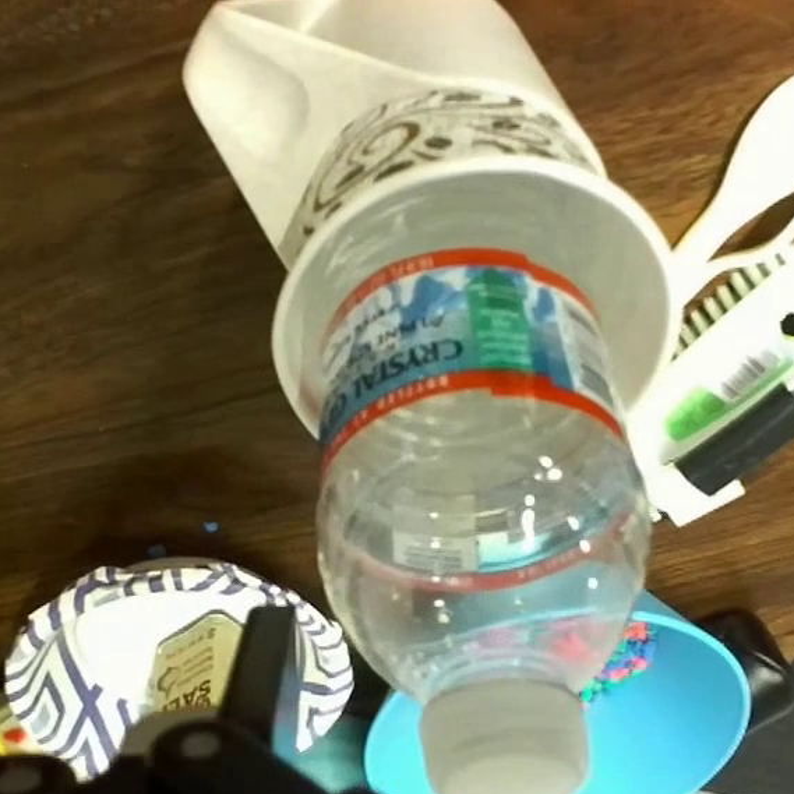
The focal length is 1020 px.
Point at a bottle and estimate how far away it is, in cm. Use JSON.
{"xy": [480, 511], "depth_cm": 17.0}
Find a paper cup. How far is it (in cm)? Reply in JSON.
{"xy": [127, 643], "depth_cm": 47.6}
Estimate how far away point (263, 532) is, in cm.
45.1
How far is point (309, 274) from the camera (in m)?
0.21
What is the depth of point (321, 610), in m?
0.48
